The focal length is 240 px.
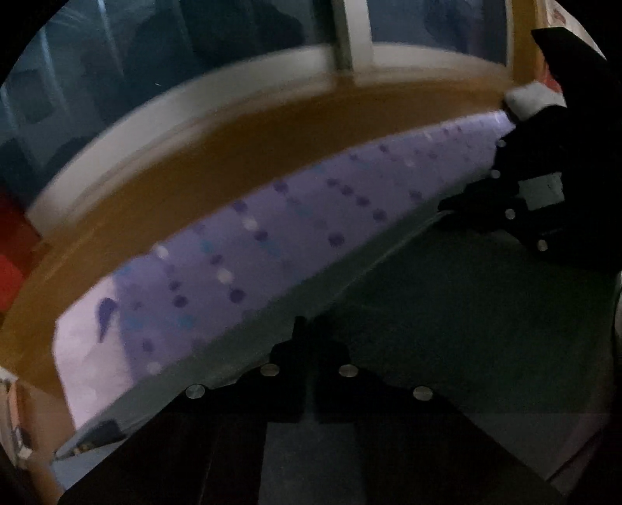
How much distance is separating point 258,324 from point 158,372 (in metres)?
0.097

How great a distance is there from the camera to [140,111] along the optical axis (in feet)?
0.731

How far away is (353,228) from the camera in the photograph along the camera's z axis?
20.7 centimetres

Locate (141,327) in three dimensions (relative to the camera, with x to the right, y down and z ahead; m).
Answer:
(-0.153, 0.061, 0.173)

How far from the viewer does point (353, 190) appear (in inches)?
9.16

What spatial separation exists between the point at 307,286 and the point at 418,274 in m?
0.088

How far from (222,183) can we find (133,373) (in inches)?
8.40

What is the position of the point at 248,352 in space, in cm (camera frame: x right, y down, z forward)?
(-4.2, 6.3, 15.3)

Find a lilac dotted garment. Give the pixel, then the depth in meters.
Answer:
[271,241], 0.211 meters

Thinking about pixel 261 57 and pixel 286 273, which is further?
pixel 261 57

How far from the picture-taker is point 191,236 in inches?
8.99

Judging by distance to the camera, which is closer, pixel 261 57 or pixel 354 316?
pixel 354 316

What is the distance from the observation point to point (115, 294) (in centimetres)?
19.1

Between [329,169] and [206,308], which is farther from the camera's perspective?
[329,169]

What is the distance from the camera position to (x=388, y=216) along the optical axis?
21.2 cm

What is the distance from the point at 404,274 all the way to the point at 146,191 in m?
0.259

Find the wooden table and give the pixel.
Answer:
[233,155]

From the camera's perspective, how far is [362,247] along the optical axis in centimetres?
19.7

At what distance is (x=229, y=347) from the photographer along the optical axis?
15.8 cm
